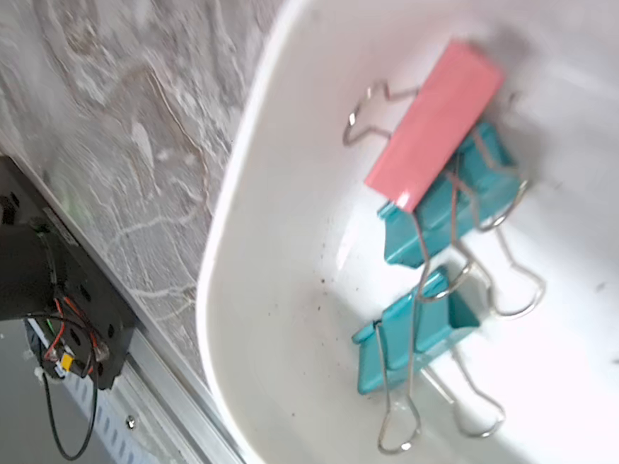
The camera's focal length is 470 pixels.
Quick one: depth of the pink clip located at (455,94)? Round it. About 14 centimetres from the camera.
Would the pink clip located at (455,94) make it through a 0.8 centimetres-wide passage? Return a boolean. false
